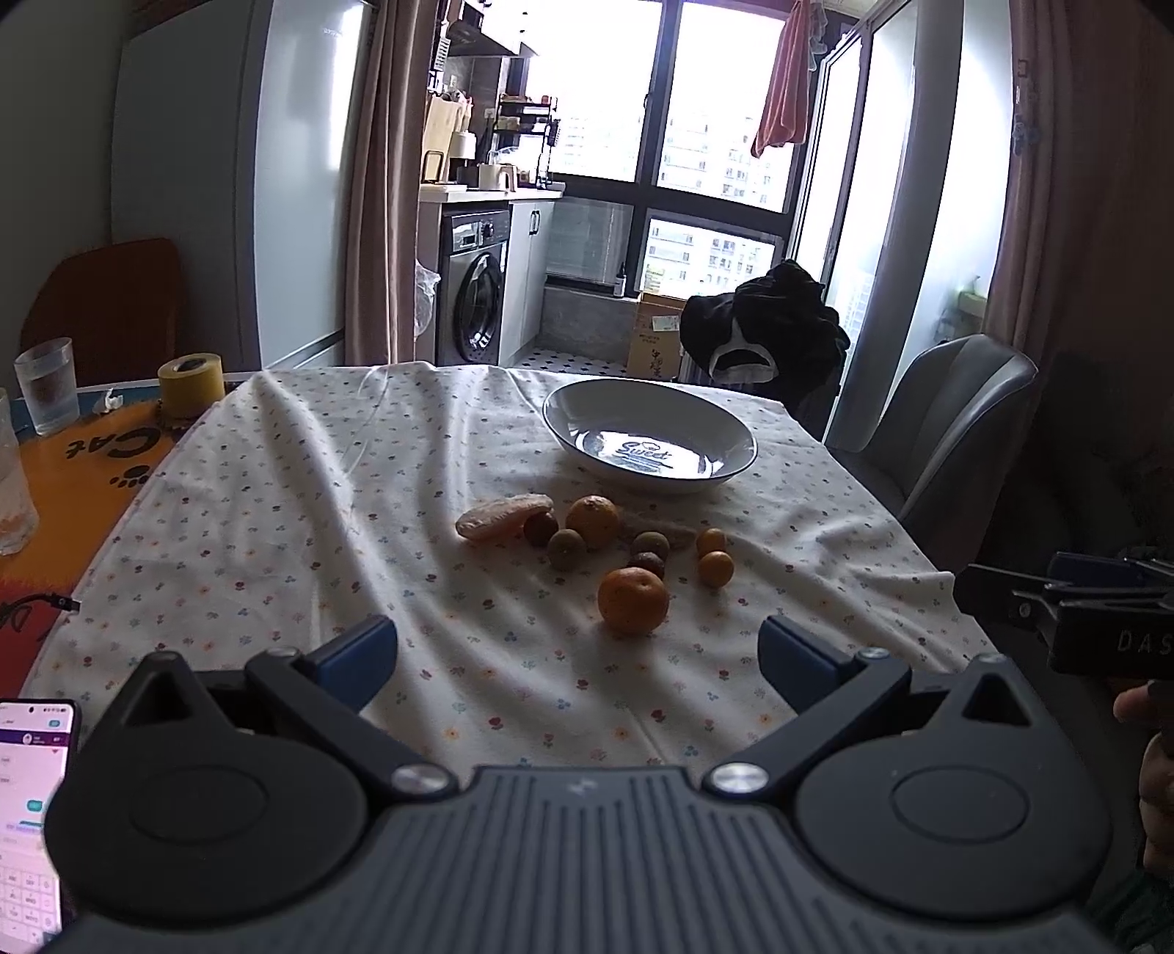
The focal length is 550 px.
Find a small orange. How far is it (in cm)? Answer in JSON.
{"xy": [633, 597], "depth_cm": 31.1}
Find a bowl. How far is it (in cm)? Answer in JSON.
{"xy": [646, 435], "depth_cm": 55.4}
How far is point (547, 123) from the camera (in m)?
2.39
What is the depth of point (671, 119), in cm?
234.0
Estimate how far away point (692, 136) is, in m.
2.37
